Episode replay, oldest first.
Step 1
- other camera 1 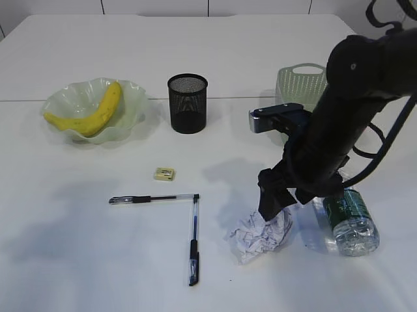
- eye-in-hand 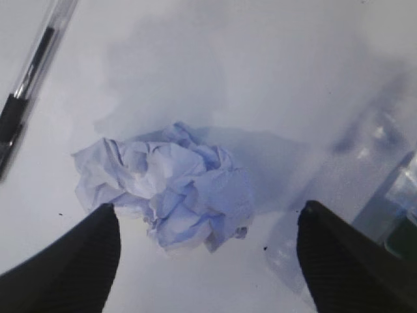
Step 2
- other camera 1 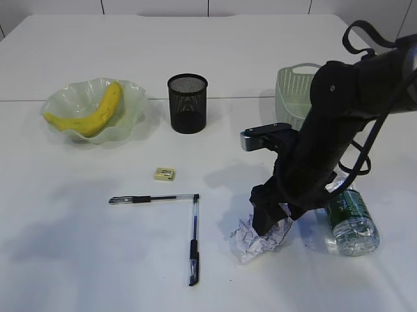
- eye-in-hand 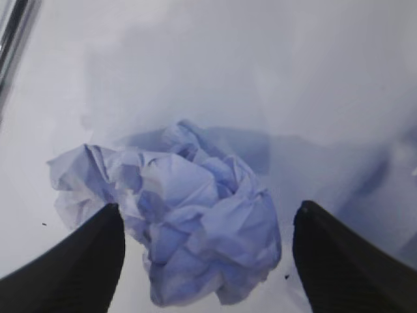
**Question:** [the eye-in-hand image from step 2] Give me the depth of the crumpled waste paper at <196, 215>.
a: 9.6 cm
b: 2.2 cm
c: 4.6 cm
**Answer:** a: 9.6 cm

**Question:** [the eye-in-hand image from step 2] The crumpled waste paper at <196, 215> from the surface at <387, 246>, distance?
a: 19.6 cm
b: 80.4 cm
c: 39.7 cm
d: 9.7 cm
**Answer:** d: 9.7 cm

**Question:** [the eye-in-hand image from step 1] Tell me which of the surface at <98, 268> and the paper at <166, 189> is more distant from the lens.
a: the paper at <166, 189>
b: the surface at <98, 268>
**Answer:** a: the paper at <166, 189>

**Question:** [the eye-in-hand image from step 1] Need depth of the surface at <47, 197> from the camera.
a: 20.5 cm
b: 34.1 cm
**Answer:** a: 20.5 cm

